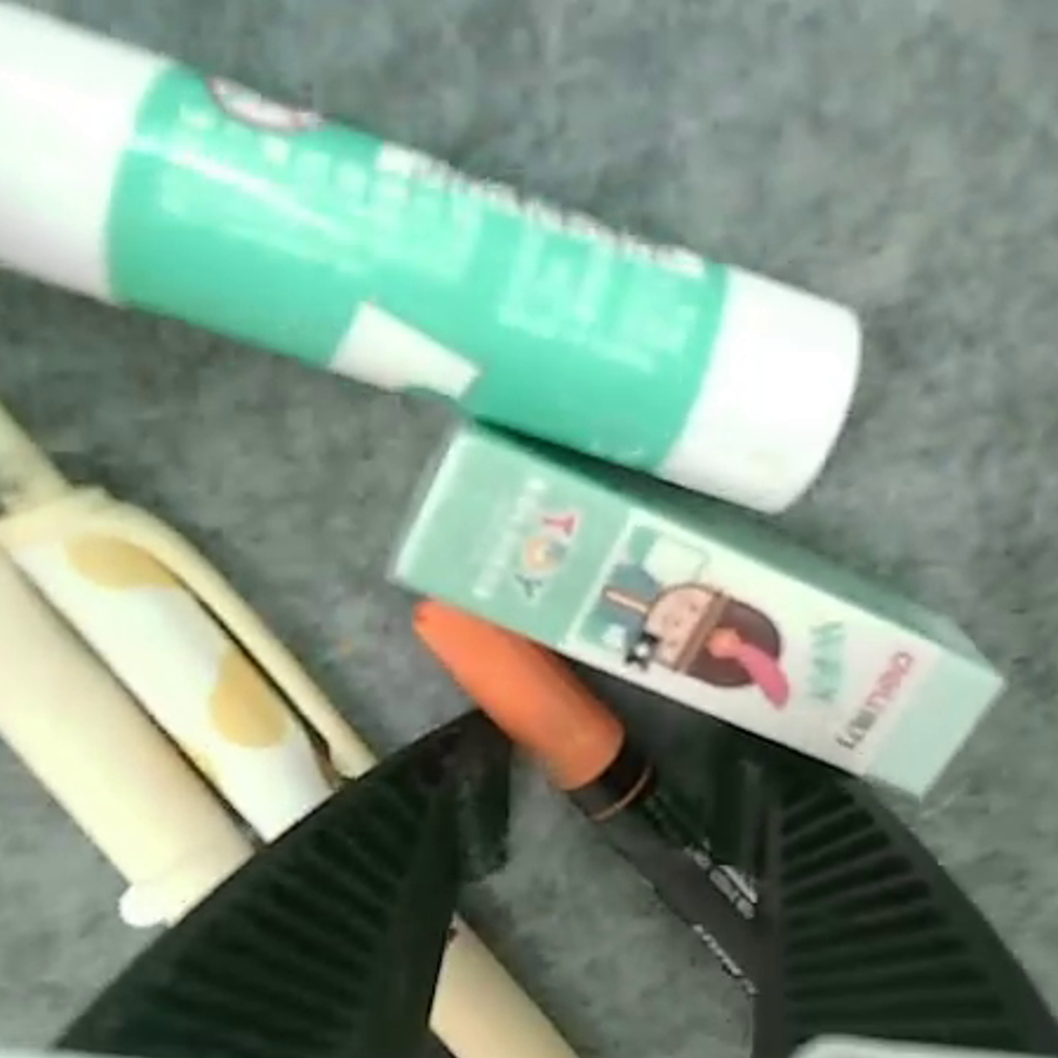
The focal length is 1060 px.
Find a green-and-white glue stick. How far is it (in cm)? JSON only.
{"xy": [27, 142], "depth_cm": 7.6}
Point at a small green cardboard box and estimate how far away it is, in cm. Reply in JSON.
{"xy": [659, 586], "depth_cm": 9.6}
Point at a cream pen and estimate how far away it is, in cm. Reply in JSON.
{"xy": [182, 640], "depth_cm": 10.7}
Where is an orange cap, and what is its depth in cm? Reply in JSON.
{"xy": [511, 675], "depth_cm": 10.8}
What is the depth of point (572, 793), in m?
0.11
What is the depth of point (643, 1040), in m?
0.14
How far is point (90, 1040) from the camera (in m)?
0.08
